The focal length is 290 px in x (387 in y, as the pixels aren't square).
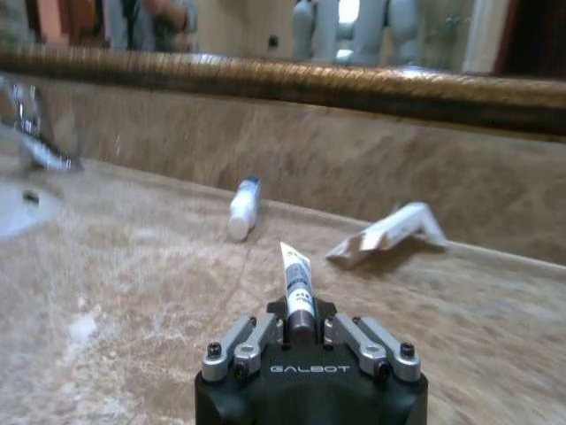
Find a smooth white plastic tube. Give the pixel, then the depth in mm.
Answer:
[294, 282], 226 mm

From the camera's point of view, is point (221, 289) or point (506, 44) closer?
point (221, 289)

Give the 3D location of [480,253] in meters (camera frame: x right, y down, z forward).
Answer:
(0.280, 0.037, 0.407)

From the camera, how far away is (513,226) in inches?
15.76

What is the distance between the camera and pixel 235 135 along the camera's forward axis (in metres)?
0.51

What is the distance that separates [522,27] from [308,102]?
3.795 feet

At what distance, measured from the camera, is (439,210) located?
16.85 inches

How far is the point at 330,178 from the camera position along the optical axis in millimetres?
473

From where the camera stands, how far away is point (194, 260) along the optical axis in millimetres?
329

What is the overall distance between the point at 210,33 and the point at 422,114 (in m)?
2.05

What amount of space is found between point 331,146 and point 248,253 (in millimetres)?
201

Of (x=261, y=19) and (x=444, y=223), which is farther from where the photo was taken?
(x=261, y=19)

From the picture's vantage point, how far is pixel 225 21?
221.4 centimetres

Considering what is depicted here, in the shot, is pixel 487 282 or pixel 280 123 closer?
pixel 487 282

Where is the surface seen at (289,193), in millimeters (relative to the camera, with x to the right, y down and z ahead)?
(8, -33, 500)

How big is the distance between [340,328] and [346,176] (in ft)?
1.06

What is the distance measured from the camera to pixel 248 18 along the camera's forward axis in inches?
96.50

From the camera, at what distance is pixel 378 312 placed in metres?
0.28
